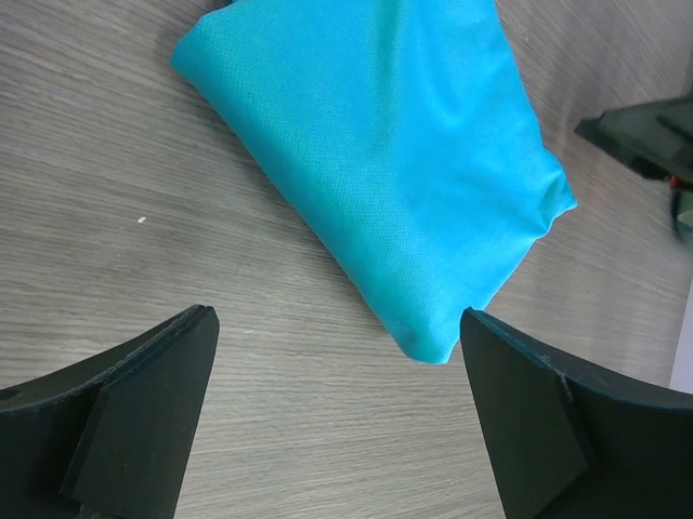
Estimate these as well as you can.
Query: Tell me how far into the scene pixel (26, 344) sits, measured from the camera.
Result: 17.2 centimetres
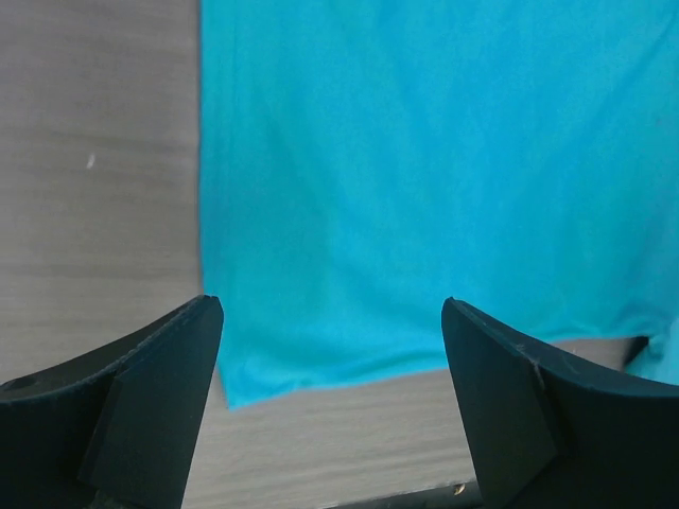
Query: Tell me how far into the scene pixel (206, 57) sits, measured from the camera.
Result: 21.2 centimetres
